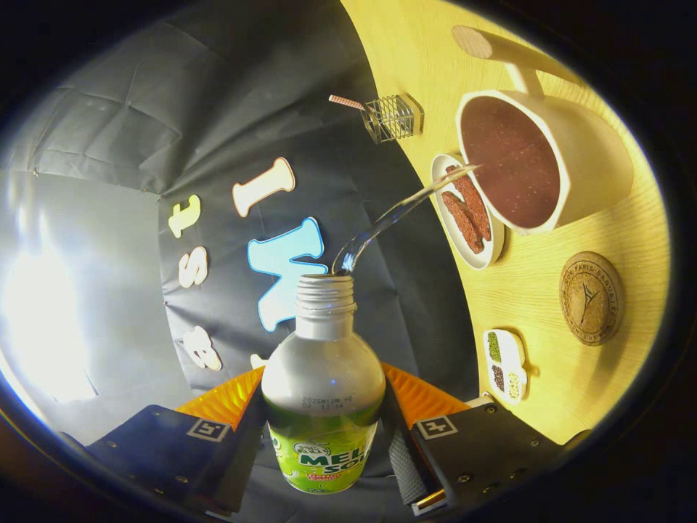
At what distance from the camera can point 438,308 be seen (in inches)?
21.77

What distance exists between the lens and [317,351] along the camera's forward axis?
0.318 feet

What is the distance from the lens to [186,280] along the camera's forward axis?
2.954 feet

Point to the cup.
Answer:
(586, 157)

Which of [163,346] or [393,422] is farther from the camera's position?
[163,346]

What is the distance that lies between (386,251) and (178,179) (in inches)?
44.64

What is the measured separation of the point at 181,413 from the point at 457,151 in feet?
1.325

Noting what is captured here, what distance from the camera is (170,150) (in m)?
0.722

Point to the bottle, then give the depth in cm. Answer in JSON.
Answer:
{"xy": [323, 392], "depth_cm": 8.5}

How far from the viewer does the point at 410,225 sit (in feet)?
1.976

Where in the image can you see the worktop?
(549, 290)

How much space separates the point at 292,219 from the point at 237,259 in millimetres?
269

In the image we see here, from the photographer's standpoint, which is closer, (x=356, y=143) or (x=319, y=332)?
(x=319, y=332)

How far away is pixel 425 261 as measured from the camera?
579 millimetres

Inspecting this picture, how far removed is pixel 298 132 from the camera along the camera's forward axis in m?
0.776

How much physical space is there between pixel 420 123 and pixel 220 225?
2.704 ft

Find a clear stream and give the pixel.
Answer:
(393,214)

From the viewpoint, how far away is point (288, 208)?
74.0cm

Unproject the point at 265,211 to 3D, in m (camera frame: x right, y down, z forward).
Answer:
(-0.284, -0.201, 0.775)

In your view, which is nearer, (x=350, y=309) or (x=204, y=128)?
(x=350, y=309)

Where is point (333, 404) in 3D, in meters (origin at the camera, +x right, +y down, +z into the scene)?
(-0.005, 0.069, 0.084)
